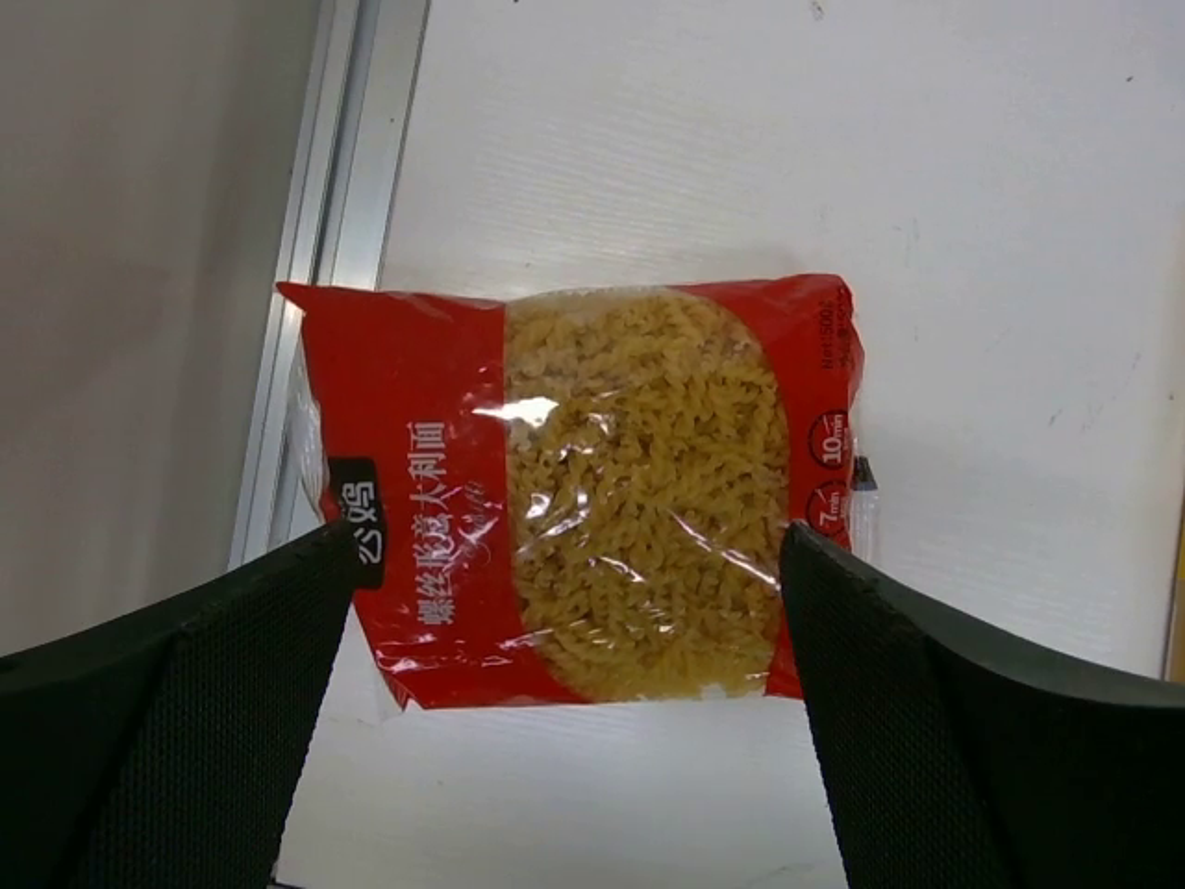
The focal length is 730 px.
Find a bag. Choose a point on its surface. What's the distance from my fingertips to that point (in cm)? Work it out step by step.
Where the fingertips would meet: at (562, 533), depth ≈ 14.9 cm
Bag: at (569, 473), depth ≈ 25.7 cm
Forward = object depth - fingertip depth = 25.7 - 14.9 = 10.8 cm
Right of the fingertips ≈ -0.2 cm
Down from the fingertips ≈ -0.9 cm
Total distance = √(forward² + right² + down²) = √(10.8² + (-0.2)² + (-0.9)²) = 10.8 cm
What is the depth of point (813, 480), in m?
0.27
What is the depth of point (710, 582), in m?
0.27
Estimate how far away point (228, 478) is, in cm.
31.6
